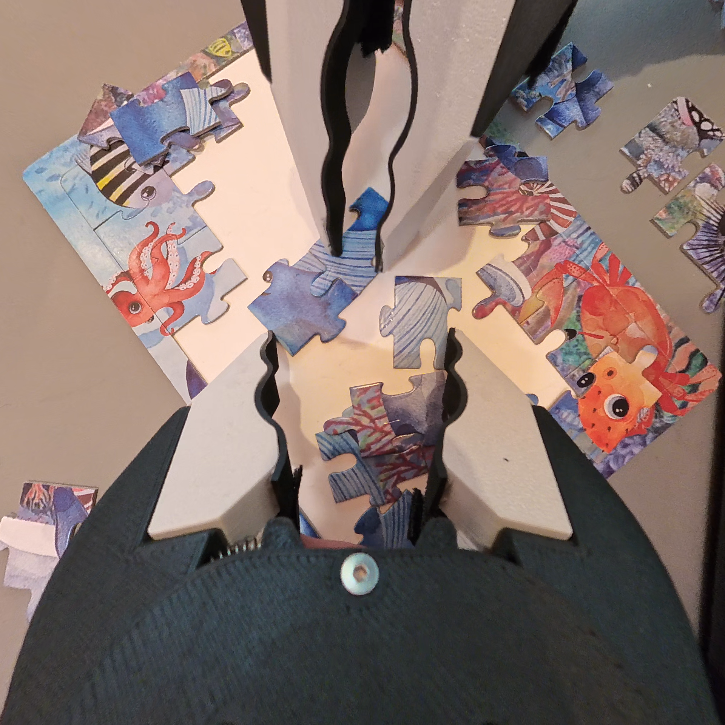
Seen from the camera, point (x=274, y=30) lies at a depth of 0.090 m.
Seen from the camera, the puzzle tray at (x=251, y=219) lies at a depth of 0.158 m.
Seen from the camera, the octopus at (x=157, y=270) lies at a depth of 0.155 m.
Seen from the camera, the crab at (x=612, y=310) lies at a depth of 0.153 m.
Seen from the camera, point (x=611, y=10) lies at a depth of 0.168 m.
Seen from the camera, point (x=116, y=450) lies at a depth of 0.147 m.
